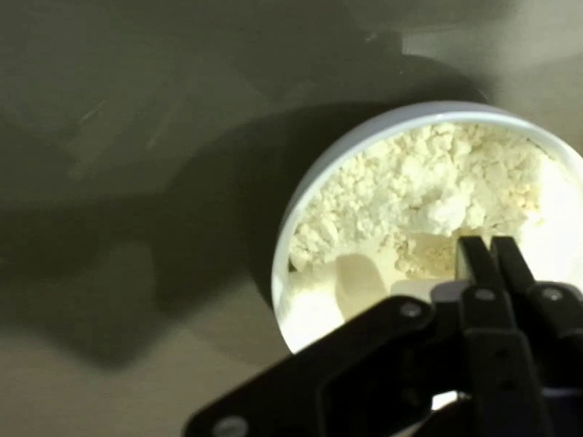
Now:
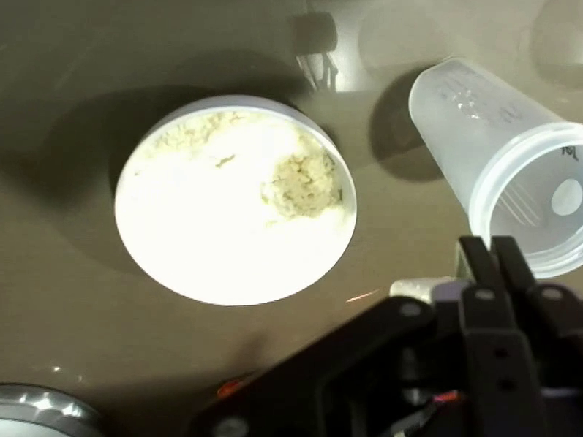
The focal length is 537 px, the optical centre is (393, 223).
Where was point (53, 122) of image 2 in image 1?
[174, 173]
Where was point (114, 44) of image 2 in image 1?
[252, 53]
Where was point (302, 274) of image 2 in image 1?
hidden
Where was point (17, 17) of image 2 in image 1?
[124, 28]
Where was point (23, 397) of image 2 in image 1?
out of view
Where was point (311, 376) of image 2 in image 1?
on the gripper
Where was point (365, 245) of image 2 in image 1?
hidden
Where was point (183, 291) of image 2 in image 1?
hidden
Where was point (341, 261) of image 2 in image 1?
hidden
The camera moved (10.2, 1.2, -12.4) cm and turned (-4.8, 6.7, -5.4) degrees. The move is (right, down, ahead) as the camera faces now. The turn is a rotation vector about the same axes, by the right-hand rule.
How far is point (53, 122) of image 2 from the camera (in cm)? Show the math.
In image 1: (174, 173)
Lens distortion: small
With the camera's turn undone = (174, 173) rotated by (4.8, -6.7, 5.4) degrees = (102, 98)
Disparity in x = 102 − 53 = 49 px
Pixels from centre = 102 − 393 = -291 px
Depth = (focal length × move right − pixels from centre × move ahead) / disparity = (537 × 10.2 − (-291) × (-12.4)) / 49 = (5477.4 − 3608.4) / 49 = 1869 / 49 = 38.1 cm
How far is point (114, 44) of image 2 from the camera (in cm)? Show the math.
In image 1: (252, 53)
Lens distortion: small
With the camera's turn undone = (252, 53) rotated by (4.8, -6.7, 5.4) degrees = (197, -22)
Disparity in x = 197 − 114 = 83 px
Pixels from centre = 197 − 393 = -196 px
Depth = (focal length × move right − pixels from centre × move ahead) / disparity = (537 × 10.2 − (-196) × (-12.4)) / 83 = (5477.4 − 2430.4) / 83 = 3047 / 83 = 36.7 cm
